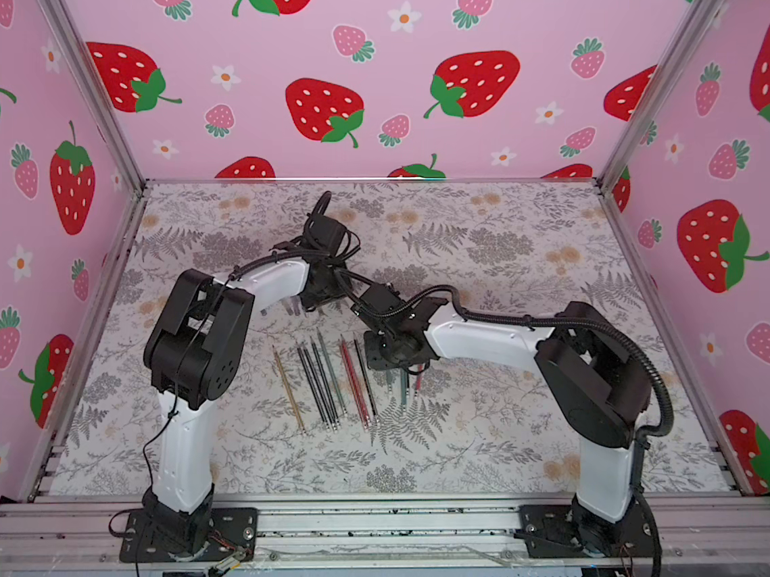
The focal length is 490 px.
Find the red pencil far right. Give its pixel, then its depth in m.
(361, 403), 0.887 m
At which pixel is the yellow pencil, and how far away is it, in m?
(279, 361), 0.941 m
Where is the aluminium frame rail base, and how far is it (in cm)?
(42, 548), 75.8 cm
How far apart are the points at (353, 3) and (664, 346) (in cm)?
89.6
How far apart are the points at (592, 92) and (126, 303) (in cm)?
109.8
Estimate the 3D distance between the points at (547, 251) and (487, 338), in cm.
60.6
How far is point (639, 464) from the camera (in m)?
0.57
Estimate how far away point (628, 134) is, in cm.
115.5
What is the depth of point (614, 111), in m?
1.13
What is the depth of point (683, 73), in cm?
100.7
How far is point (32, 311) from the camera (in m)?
0.84
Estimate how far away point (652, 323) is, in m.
1.00
